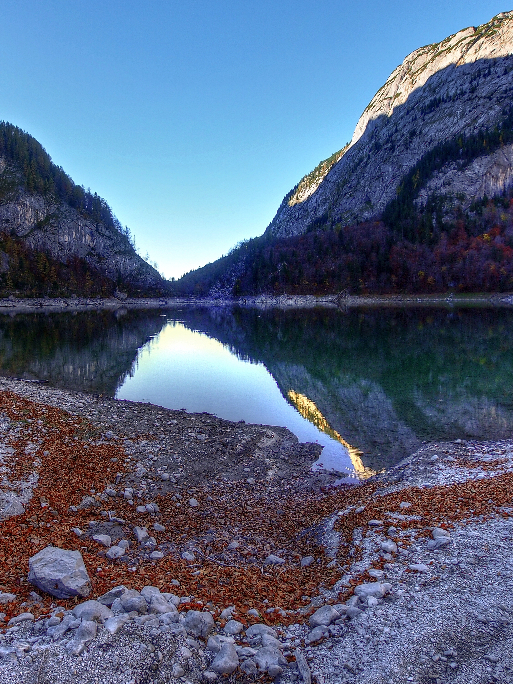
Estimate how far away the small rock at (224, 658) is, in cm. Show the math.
Edge pixels: (232, 643), (216, 673)
Actual span ≈ 32.2 cm
Span in the image = √((232 − 216)² + (673 − 643)²) = 34 px
Focal length ≈ 380 px
Distance = focal length × actual span ÷ span in the image = 380 × 32.2 ÷ 34 = 359.9 cm
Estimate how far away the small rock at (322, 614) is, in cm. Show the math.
Edge pixels: (311, 626), (335, 608)
Actual span ≈ 35.4 cm
Span in the image = √((335 − 311)² + (626 − 608)²) = 30 px
Distance = focal length × actual span ÷ span in the image = 380 × 35.4 ÷ 30 = 448.4 cm
